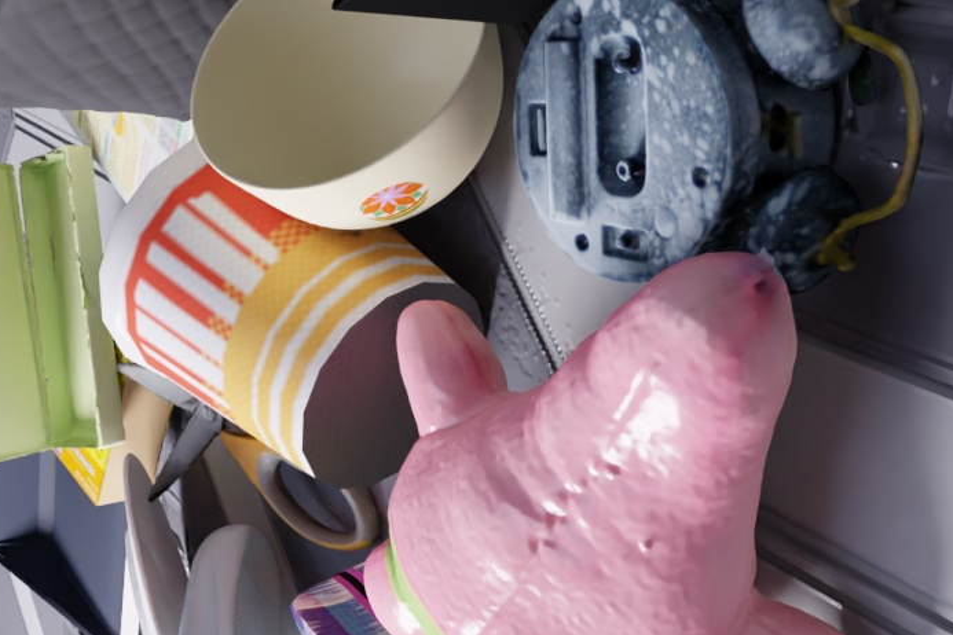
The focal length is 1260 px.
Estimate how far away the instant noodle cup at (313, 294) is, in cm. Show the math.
Edges: (101, 260), (418, 437)
Actual size: about 15.2 cm
Apparent size = sqrt((418 - 101)^2 + (437 - 260)^2) = 363 px
Depth = focal length * actual size / apparent size = 1260 * 15.2 / 363 = 52.8 cm
